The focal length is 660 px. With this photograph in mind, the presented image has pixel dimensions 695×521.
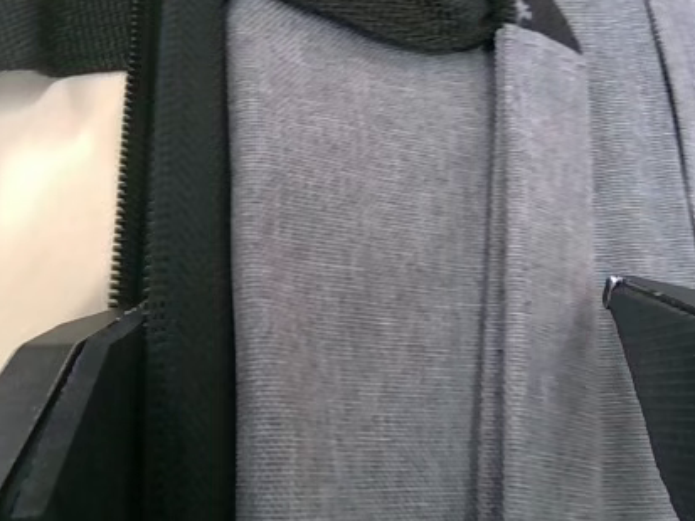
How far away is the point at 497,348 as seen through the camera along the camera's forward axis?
10.3 centimetres

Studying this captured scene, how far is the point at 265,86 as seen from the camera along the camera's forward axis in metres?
0.10

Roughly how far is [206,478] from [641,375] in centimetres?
5.9

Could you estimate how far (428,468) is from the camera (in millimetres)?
96

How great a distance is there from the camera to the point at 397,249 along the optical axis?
4.04 inches

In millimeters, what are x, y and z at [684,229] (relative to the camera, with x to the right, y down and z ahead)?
(61, -6, 123)

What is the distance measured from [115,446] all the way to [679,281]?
3.87 inches

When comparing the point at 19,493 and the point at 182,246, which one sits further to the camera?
the point at 182,246

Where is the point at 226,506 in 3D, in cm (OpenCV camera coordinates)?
(-1.5, 3.0, 8.0)

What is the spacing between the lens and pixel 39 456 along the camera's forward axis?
0.196ft

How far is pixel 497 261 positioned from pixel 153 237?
5.4cm

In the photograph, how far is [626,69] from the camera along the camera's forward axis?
5.18 inches

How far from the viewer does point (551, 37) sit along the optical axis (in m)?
0.12

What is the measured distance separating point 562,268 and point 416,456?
1.54 inches

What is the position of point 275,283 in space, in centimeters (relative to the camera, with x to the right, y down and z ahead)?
(-1.0, 0.3, 9.2)

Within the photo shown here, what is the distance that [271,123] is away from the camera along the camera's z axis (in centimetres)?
9.8

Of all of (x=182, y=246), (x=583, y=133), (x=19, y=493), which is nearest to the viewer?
(x=19, y=493)

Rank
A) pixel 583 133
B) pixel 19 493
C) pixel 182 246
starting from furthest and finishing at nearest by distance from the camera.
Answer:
pixel 583 133, pixel 182 246, pixel 19 493

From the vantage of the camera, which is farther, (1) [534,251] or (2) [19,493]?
(1) [534,251]

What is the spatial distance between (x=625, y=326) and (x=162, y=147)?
0.07 meters

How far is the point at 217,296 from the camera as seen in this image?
89mm
